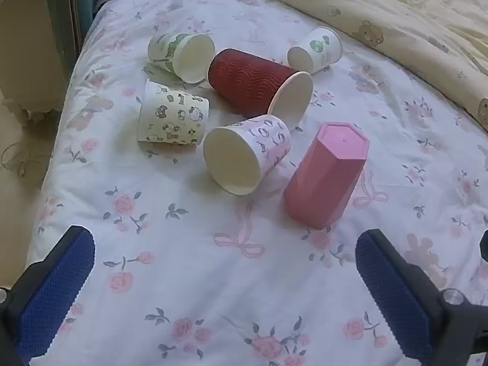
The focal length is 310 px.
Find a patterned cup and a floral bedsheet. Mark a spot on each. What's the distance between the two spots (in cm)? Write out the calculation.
Patterned cup: at (240, 153), depth ≈ 28.1 cm
Floral bedsheet: at (215, 319), depth ≈ 21.9 cm
Difference in the image plane ≈ 13.4 cm
Depth difference = 28.1 - 21.9 = 6.2 cm
Distance = sqrt(difference in the image plane^2 + depth difference^2) = sqrt(13.4^2 + 6.2^2) = 14.8 cm
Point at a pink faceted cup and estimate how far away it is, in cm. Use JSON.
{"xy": [318, 192], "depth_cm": 26.9}
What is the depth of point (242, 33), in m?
0.552
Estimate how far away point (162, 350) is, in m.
0.189
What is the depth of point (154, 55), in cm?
43.2
